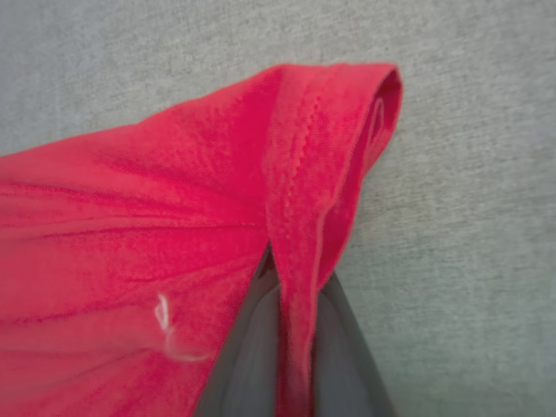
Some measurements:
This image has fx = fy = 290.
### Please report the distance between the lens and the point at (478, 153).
8.5 cm

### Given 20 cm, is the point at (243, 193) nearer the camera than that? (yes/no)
Yes

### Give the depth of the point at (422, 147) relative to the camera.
9.0 cm

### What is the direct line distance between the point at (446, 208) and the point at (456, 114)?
3.0 cm

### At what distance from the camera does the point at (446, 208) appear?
8.7 cm

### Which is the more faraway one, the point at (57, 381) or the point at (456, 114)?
The point at (57, 381)

